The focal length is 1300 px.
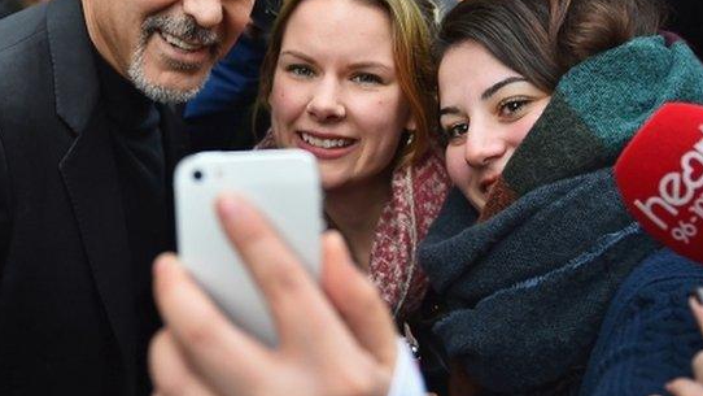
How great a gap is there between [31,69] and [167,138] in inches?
16.7

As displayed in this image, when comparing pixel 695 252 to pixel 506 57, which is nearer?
pixel 695 252

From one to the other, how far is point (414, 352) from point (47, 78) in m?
0.83

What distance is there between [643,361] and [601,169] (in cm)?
47

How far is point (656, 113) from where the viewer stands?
52.6 inches

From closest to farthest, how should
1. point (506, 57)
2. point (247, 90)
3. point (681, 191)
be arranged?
point (681, 191)
point (506, 57)
point (247, 90)

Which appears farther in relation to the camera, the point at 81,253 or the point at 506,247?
the point at 81,253

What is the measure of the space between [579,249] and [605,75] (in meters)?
0.30

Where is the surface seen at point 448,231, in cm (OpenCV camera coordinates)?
(16, 5, 211)

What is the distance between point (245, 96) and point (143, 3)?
935mm

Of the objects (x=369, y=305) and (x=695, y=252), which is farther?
(x=695, y=252)

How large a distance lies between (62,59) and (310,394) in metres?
1.56

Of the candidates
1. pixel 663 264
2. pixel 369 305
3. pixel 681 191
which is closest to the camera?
pixel 369 305

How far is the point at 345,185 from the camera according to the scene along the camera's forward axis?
103 inches

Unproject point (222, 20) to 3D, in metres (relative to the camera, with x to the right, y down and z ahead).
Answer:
(-0.24, -0.33, 2.39)

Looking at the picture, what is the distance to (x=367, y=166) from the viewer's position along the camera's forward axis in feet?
8.50

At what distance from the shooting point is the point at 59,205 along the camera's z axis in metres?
2.22

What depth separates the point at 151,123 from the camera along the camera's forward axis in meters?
2.52

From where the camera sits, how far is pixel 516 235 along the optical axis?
1767 mm

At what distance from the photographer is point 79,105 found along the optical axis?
225 cm

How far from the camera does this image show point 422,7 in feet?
8.80

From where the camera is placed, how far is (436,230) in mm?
2135

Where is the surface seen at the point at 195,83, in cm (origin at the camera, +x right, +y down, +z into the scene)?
(-28, -21, 233)
